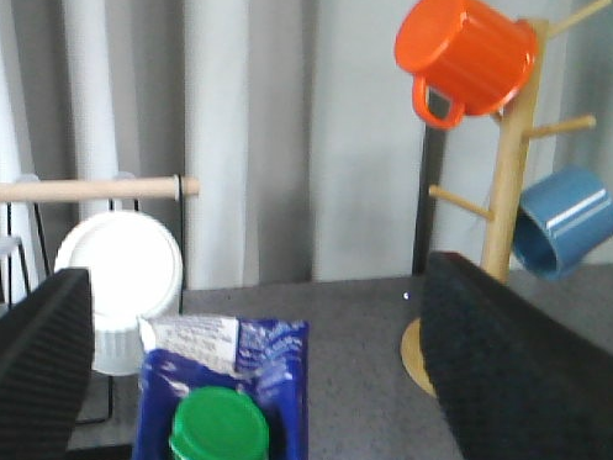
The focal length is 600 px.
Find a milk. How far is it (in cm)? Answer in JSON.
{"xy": [226, 391], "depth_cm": 20.2}
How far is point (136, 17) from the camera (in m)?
0.538
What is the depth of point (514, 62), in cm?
40.4
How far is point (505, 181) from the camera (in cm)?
47.0
